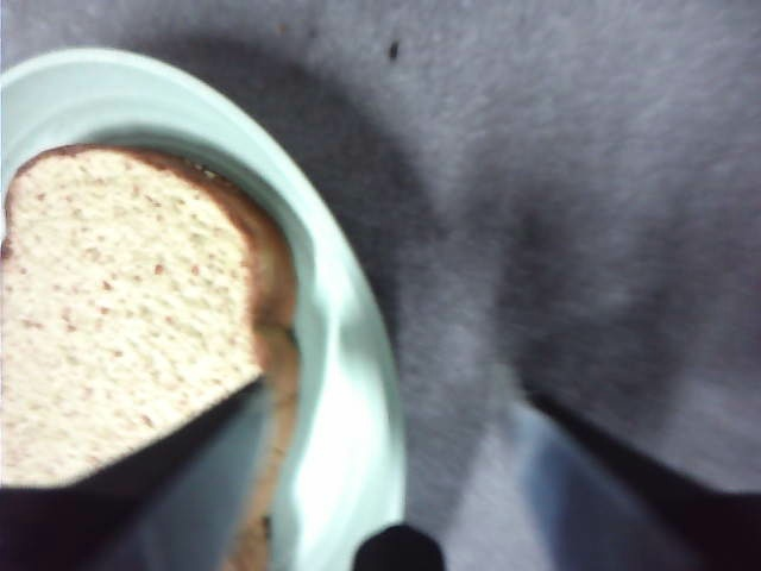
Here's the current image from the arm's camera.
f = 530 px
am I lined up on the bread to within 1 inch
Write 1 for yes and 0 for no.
0
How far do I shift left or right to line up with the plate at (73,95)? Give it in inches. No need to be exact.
Left 3 inches
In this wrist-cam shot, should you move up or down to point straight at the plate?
Up
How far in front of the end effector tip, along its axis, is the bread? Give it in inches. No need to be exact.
1 inch
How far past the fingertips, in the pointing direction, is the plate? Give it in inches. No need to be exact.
2 inches
